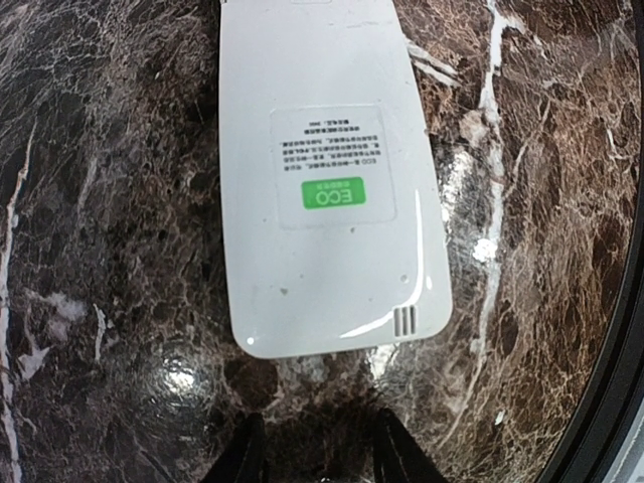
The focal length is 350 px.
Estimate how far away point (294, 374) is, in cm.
9.7
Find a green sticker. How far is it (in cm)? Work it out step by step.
Location: (345, 191)
Opposite edges: (303, 195), (364, 190)
Span in the image = sqrt((364 - 303)**2 + (195 - 190)**2) = 61 px
Actual span ~ 1.5 cm
Depth = focal length * actual span / span in the image = 350 * 1.5 / 61 = 8.6 cm
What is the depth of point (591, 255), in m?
0.108
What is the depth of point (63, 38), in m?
0.096
